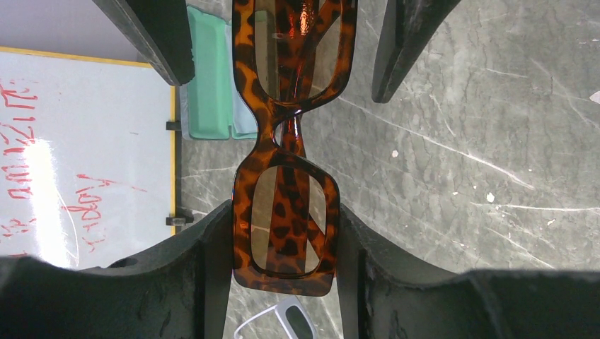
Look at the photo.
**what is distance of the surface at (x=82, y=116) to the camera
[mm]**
It's roughly 427 mm from the lens.

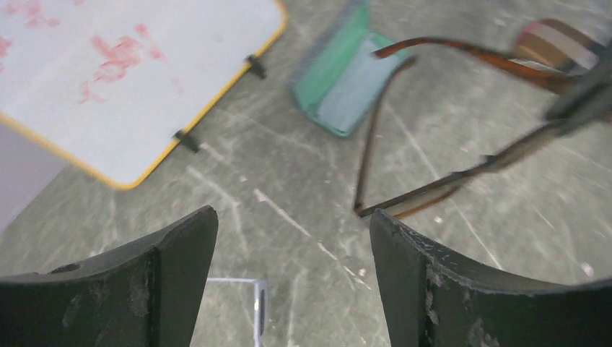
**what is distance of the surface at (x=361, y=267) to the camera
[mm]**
It's roughly 378 mm from the lens.

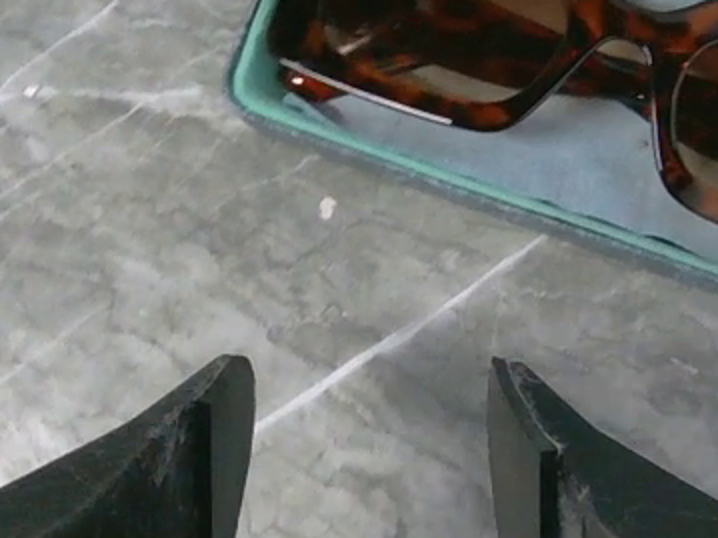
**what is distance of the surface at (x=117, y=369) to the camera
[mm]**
It's roughly 202 mm from the lens.

